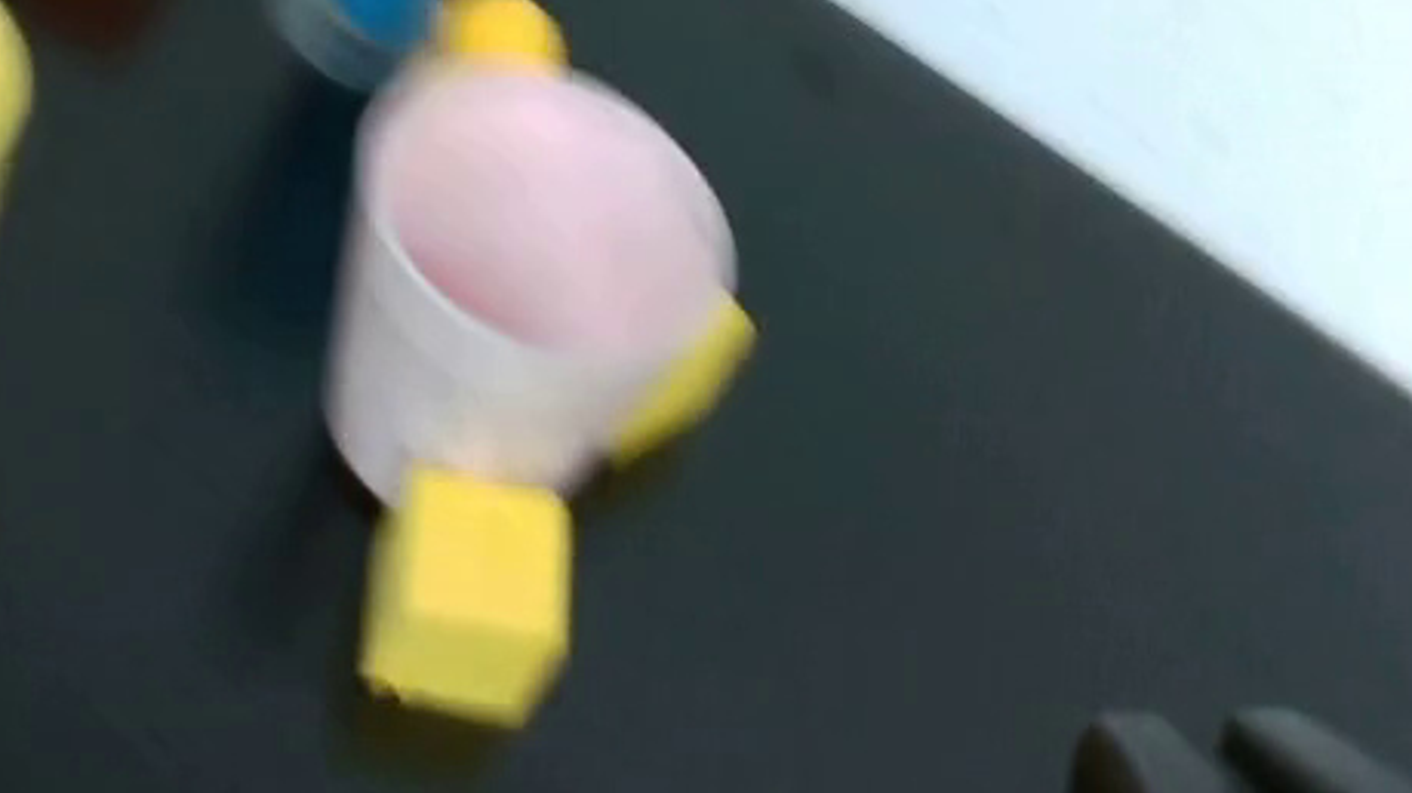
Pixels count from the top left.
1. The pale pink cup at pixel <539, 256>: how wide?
The pale pink cup at pixel <539, 256>: about 8.2 cm.
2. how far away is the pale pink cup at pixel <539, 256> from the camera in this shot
Roughly 43.7 cm from the viewpoint.
